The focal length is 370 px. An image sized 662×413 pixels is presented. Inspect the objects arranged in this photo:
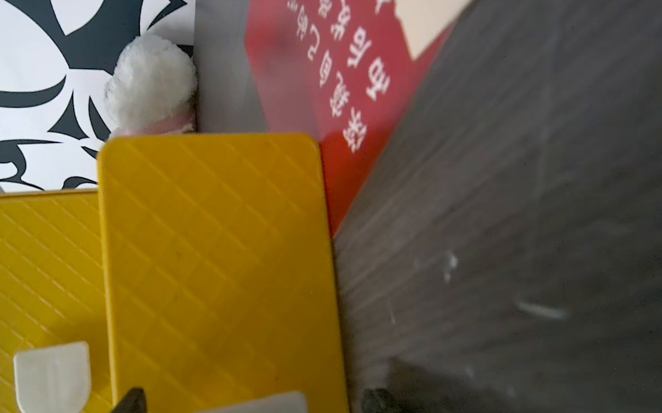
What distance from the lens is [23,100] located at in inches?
19.10

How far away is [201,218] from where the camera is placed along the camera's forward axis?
0.104 m

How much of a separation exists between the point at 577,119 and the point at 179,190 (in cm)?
9.1

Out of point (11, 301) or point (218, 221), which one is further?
point (11, 301)

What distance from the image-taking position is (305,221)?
119mm

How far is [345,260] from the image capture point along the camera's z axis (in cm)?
11.7

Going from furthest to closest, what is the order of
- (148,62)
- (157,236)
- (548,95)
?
(148,62) > (157,236) > (548,95)

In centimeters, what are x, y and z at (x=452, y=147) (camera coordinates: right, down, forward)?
(2.1, -1.0, 7.2)

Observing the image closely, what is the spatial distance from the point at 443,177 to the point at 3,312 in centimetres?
17.5

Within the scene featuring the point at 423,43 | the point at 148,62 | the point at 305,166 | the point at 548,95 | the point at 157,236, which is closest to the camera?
the point at 548,95

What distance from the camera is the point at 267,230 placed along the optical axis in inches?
4.43

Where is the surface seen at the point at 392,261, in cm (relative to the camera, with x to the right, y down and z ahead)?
(1.4, 1.2, 9.3)

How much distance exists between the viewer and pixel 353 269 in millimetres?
113

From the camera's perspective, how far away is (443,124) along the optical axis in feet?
0.241

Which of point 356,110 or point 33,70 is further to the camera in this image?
point 33,70

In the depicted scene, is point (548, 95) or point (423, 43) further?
point (423, 43)

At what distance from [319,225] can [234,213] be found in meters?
0.028

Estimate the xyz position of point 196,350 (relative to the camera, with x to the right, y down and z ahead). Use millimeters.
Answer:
(-38, 38, 100)

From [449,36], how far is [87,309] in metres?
0.167

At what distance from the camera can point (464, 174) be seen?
0.070m

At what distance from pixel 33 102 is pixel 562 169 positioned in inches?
26.43

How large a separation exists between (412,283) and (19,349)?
0.160 m

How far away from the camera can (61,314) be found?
0.471 ft
